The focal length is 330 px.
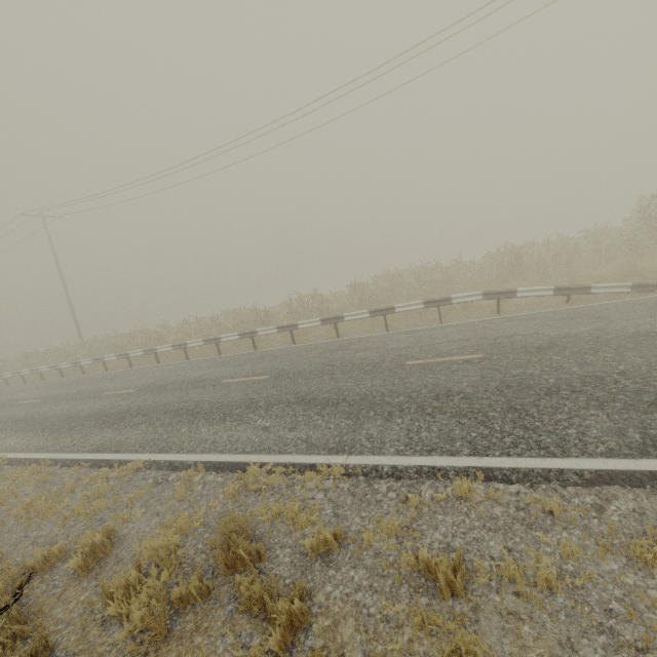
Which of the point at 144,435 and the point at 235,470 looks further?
the point at 144,435

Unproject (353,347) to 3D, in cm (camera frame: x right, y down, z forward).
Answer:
(83, 63, 1084)

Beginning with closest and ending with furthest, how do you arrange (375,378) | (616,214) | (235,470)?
1. (235,470)
2. (375,378)
3. (616,214)

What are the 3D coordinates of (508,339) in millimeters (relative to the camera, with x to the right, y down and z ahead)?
(4482, 268, 8172)

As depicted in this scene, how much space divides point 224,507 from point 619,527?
490cm

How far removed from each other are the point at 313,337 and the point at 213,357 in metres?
4.69

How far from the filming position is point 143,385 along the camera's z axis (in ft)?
41.1

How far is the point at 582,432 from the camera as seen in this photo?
176 inches

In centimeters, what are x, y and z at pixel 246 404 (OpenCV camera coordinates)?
(-203, 190, 816)

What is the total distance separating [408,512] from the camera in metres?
4.11

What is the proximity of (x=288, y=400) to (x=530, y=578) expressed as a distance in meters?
5.52

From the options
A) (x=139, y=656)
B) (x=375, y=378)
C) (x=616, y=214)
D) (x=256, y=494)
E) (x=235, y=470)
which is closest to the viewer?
(x=139, y=656)

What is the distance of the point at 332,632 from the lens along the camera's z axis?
3.01 m

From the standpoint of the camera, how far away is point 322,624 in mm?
3094

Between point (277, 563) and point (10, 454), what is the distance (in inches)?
383

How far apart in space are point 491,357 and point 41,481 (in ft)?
34.2

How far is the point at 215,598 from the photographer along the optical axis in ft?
11.8

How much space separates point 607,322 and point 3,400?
80.4 feet

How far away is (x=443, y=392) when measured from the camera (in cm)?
635

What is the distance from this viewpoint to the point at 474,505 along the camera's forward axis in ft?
12.6

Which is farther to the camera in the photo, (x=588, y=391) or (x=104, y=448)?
(x=104, y=448)

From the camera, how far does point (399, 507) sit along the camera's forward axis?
13.8 feet
